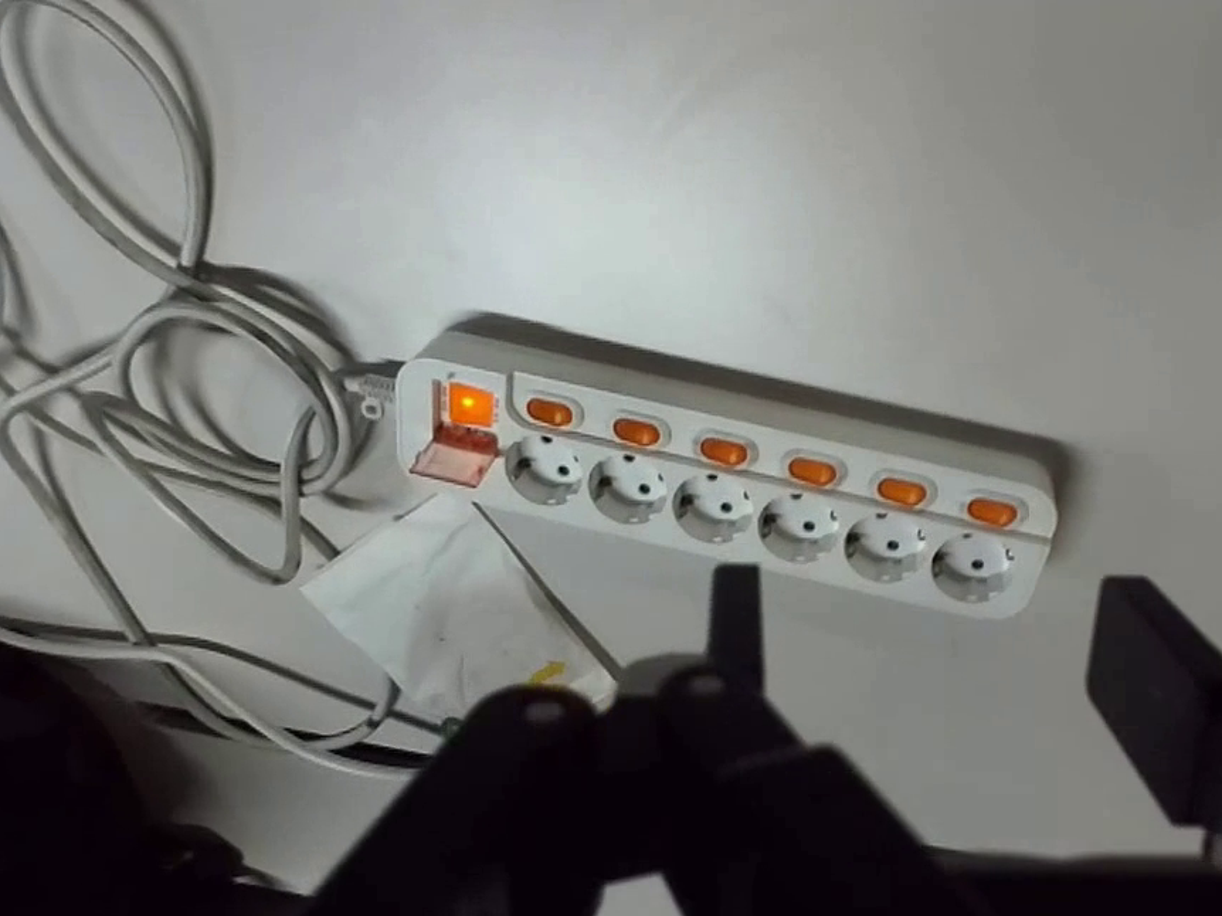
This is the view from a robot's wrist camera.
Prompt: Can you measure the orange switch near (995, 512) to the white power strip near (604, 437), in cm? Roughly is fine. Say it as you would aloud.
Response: nineteen centimetres

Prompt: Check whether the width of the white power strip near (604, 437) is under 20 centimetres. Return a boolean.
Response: true

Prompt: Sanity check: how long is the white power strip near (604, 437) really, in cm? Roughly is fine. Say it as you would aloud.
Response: thirty-one centimetres

